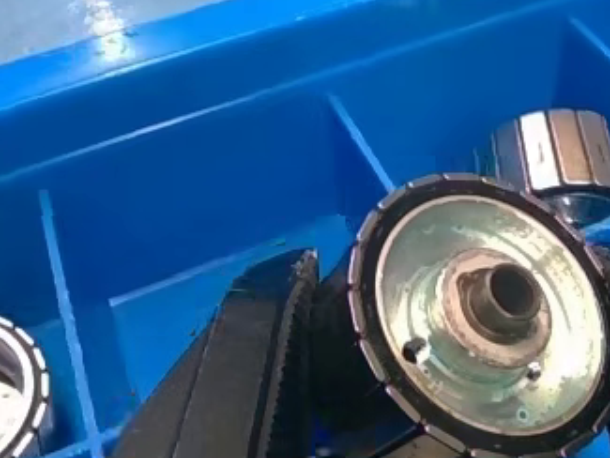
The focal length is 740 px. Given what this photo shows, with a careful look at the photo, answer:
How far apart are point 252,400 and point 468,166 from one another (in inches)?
4.37

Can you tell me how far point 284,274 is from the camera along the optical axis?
0.089 metres

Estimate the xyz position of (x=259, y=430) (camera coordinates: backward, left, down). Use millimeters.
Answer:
(-66, 4, 17)

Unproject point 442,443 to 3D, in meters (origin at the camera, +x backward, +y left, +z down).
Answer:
(-0.078, -0.014, 0.022)

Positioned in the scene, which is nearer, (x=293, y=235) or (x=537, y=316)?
(x=537, y=316)

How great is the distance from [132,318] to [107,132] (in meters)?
0.043

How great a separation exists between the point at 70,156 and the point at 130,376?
4.5 centimetres

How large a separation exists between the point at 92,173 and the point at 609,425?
0.305ft

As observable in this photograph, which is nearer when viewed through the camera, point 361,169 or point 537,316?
point 537,316

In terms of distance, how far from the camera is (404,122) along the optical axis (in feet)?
0.500

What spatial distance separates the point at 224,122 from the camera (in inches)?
5.39

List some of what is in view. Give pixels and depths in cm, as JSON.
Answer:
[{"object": "metal roller", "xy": [483, 314], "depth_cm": 8.2}]

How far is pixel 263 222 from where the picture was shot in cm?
15.8

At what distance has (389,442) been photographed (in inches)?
3.26

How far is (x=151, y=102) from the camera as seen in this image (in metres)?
0.129

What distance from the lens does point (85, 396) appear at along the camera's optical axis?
117 mm

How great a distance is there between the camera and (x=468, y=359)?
8.1 cm

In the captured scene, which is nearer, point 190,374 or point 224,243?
point 190,374
